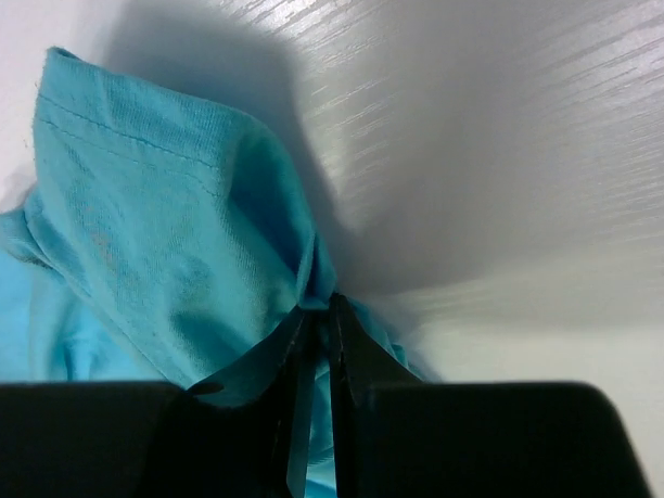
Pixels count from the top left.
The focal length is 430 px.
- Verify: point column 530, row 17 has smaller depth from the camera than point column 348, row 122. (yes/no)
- Yes
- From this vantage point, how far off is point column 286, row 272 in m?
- 0.130 m
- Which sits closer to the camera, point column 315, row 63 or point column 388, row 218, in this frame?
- Point column 315, row 63
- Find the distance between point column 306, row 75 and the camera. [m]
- 0.099 m
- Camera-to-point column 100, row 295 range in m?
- 0.149 m
